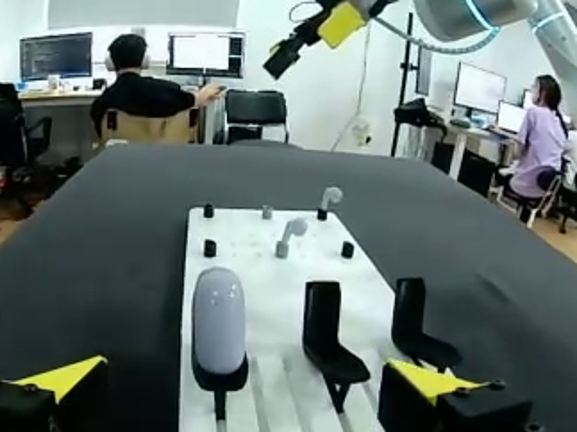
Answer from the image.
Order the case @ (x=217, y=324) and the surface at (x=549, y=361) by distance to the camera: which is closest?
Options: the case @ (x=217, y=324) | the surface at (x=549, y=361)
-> the case @ (x=217, y=324)
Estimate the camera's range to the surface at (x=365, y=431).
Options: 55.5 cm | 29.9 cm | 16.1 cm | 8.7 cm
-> 16.1 cm
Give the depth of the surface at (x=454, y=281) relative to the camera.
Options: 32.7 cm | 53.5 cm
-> 32.7 cm
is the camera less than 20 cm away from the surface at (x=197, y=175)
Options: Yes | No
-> No
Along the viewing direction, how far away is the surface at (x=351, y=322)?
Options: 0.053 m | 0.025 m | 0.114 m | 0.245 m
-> 0.245 m
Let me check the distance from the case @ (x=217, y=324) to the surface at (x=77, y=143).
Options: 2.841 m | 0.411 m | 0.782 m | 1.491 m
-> 2.841 m
